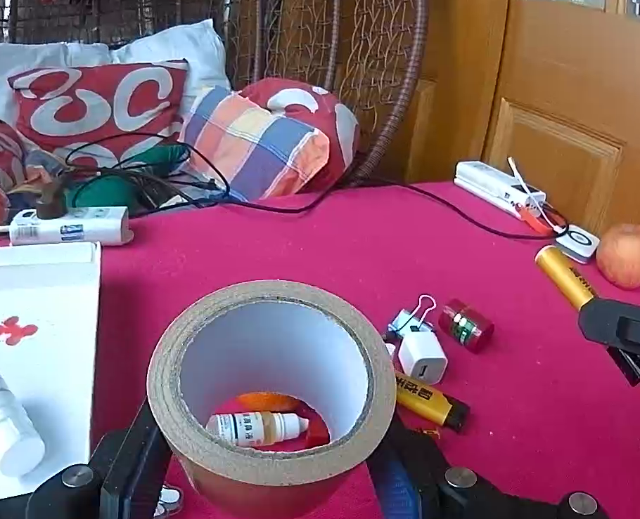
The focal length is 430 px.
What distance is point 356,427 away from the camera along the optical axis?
0.08 meters

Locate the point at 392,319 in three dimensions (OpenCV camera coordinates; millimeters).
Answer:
(62, 50, 363)

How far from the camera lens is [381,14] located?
0.69 meters

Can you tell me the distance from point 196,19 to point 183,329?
3.493ft

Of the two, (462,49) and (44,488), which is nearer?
(44,488)

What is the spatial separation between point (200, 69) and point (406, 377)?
83.1cm

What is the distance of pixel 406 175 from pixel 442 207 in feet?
0.94

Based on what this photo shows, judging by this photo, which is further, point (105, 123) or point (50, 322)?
point (105, 123)

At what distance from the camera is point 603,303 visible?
0.16 m

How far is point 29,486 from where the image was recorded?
0.17m

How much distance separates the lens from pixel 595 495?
21.6 centimetres

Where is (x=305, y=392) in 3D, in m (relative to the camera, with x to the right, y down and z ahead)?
(-0.004, 0.038, 0.122)

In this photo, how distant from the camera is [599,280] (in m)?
0.48

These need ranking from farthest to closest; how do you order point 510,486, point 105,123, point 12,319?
point 105,123, point 12,319, point 510,486

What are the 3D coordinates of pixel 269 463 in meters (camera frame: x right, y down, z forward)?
(-0.009, 0.037, 0.072)

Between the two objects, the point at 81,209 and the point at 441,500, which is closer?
the point at 441,500

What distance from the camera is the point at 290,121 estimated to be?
1.927 ft

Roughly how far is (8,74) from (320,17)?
657 millimetres

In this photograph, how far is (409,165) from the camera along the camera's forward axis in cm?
86.2

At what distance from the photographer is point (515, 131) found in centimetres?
67.7

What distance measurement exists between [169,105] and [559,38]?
2.464ft

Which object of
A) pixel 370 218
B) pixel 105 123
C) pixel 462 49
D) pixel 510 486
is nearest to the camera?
pixel 510 486

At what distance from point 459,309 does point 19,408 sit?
322mm
